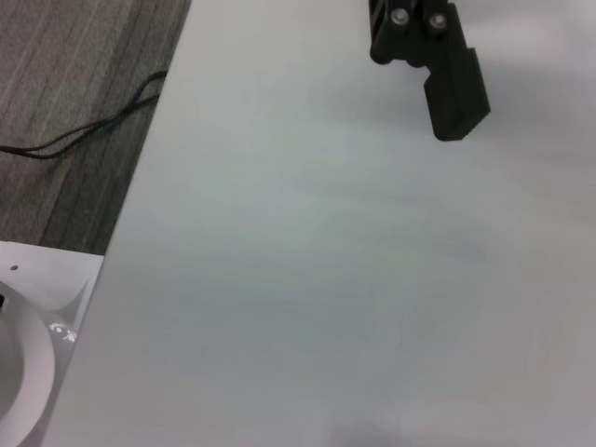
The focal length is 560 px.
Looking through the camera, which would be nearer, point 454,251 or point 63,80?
point 454,251

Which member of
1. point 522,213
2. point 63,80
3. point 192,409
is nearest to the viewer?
point 192,409

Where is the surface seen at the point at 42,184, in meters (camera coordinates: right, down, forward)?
(-0.509, -0.078, 1.107)

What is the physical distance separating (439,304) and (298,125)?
0.334 feet

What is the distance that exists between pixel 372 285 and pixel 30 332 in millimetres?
557

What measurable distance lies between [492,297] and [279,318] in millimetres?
83

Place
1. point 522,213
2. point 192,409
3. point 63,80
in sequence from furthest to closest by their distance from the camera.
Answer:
point 63,80 → point 522,213 → point 192,409

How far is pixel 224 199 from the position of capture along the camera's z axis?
24.2 cm

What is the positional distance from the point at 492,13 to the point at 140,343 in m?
0.23

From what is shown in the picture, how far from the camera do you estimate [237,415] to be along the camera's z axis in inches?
8.01

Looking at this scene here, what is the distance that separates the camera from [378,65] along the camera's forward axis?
0.27 metres

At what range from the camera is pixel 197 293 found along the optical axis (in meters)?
0.22

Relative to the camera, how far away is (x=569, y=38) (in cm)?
27.4

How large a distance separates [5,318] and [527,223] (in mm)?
609

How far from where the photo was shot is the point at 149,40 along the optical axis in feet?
4.10

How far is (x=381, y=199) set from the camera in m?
0.24

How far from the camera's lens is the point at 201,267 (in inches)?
8.99

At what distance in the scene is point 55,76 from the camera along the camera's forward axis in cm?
121.8

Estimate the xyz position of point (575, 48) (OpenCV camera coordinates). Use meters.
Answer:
(0.129, -0.084, 0.271)

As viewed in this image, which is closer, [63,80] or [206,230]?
[206,230]

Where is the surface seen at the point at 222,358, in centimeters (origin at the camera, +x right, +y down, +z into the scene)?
(-3.1, 5.0, 21.2)

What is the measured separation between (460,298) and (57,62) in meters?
1.24

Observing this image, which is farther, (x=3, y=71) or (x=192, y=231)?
(x=3, y=71)
